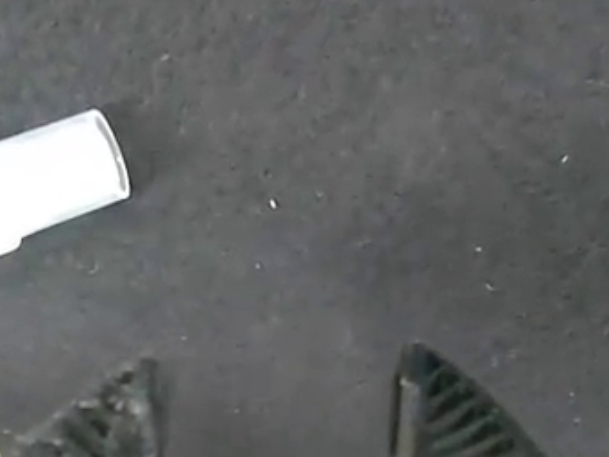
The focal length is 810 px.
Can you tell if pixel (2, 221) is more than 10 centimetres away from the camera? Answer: yes
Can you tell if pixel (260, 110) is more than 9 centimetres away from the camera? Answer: yes
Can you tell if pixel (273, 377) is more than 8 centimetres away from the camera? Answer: yes
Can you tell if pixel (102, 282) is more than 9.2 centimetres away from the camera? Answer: yes
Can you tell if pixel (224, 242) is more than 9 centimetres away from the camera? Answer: yes
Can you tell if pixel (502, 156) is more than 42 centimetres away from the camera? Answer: no
